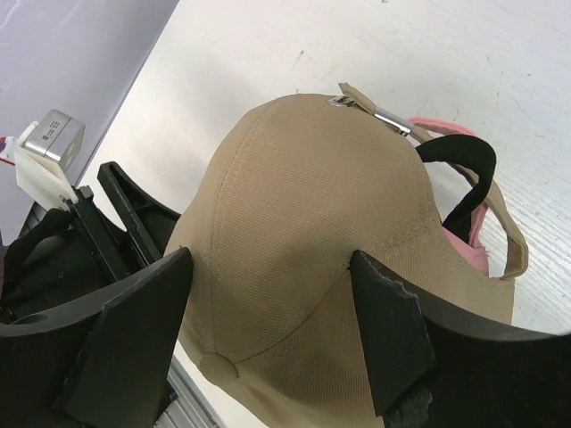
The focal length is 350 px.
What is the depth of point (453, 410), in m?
0.065
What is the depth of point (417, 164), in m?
0.149
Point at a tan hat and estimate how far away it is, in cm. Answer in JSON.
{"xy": [312, 182], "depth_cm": 14.2}
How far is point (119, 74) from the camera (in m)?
0.557
